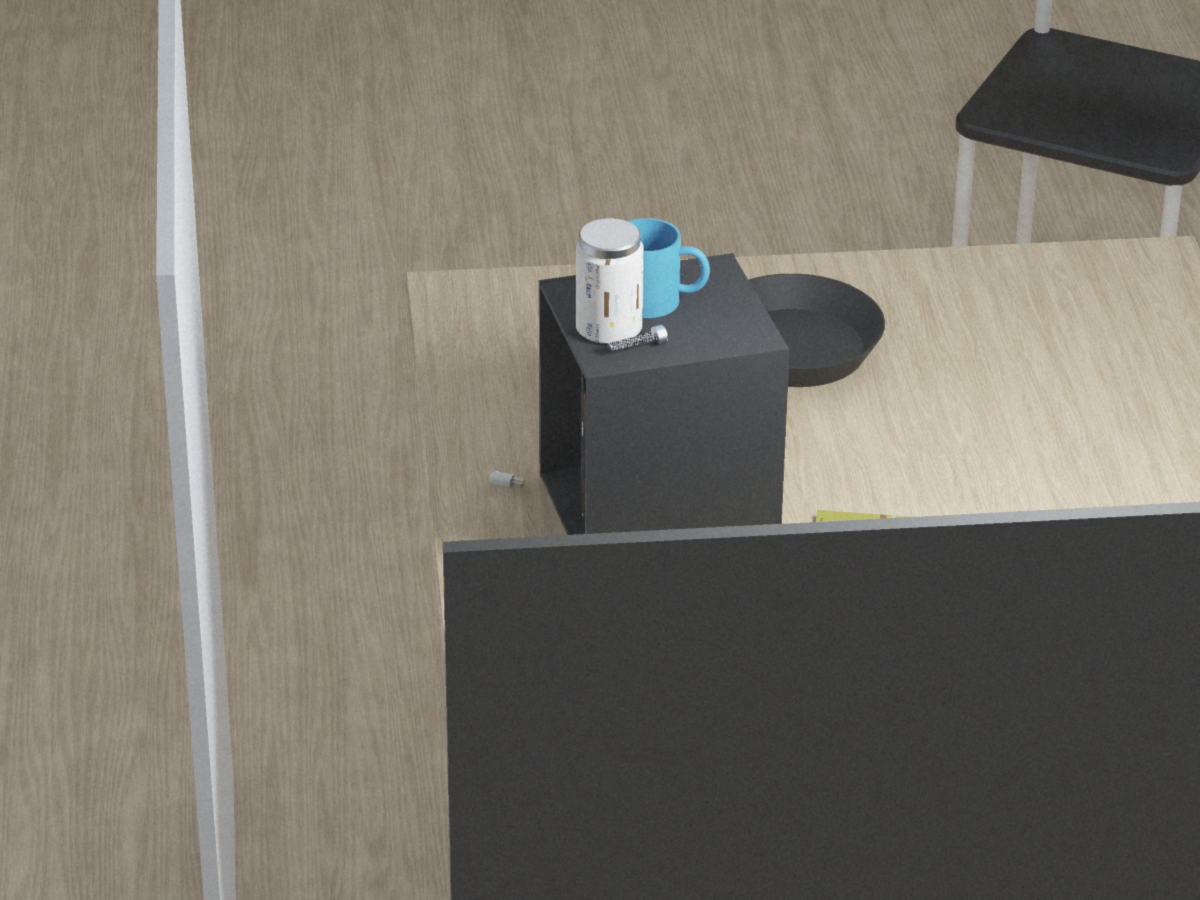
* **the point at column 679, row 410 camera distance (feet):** 13.8
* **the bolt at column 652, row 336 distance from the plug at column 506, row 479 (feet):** 1.2
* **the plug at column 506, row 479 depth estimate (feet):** 14.6
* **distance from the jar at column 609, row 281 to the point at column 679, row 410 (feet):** 0.6
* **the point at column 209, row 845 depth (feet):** 14.1
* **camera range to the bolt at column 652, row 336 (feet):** 13.7
